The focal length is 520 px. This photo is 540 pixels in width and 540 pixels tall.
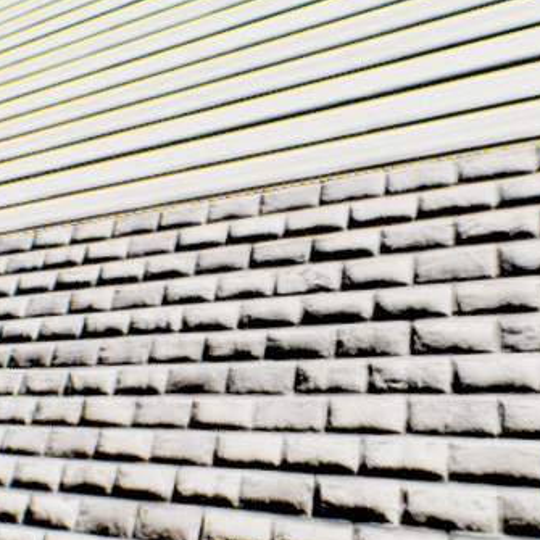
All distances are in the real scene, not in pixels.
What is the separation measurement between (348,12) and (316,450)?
73.8 inches

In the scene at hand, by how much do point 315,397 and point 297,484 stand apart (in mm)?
261

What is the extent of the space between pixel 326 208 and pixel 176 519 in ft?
3.79

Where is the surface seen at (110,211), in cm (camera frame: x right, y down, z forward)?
(-70, -25, 254)

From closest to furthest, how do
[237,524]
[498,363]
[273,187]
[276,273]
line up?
[498,363]
[237,524]
[276,273]
[273,187]

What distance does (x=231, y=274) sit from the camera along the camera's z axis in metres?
1.98

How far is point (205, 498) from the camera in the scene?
63.2 inches

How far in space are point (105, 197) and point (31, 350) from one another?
0.76 metres

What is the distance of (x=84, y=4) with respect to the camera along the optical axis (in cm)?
368

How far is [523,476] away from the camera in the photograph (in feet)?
3.83

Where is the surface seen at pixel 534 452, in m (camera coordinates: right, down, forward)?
(0.67, 0.46, 1.18)

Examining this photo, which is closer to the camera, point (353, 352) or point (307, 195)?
point (353, 352)

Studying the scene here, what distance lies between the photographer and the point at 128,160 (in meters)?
2.65

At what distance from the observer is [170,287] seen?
2.12m

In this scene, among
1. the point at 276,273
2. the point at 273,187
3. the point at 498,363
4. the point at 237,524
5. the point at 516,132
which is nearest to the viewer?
the point at 498,363

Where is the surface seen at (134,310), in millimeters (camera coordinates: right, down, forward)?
(-519, 169, 2157)

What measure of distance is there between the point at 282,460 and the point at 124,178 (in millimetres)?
1616

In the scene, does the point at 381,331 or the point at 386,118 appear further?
the point at 386,118

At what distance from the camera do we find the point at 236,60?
259 cm

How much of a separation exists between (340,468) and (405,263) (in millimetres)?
664

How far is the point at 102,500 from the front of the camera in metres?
1.81

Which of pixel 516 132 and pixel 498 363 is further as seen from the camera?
pixel 516 132

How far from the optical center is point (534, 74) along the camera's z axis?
169cm
